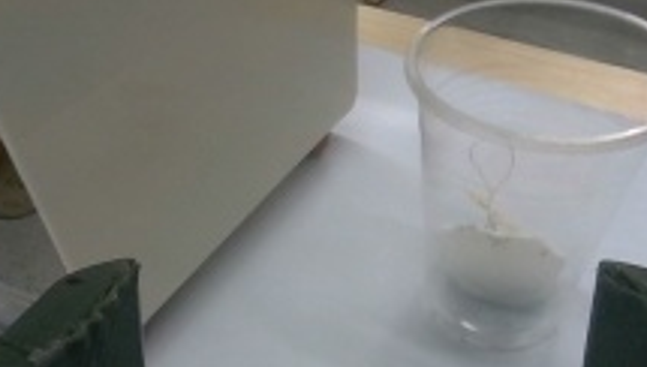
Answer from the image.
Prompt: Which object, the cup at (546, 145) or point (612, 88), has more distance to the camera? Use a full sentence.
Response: Out of the cup at (546, 145) and point (612, 88), the one further from the camera is point (612, 88).

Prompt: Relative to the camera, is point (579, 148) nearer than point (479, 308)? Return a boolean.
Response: true

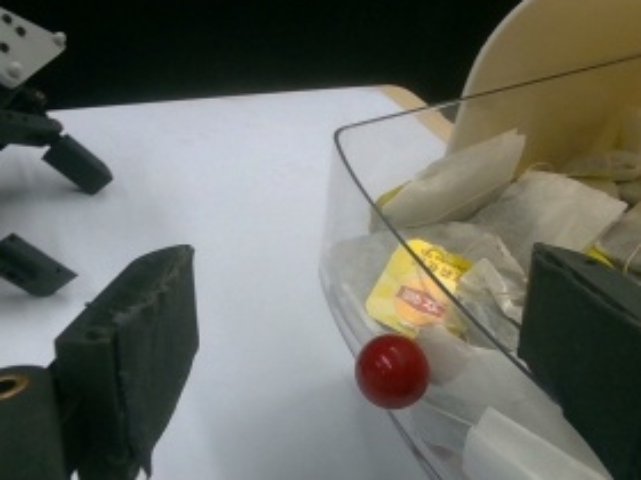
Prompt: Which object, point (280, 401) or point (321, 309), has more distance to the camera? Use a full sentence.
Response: Out of point (280, 401) and point (321, 309), the one further from the camera is point (321, 309).

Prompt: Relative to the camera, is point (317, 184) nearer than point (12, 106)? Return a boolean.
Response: false

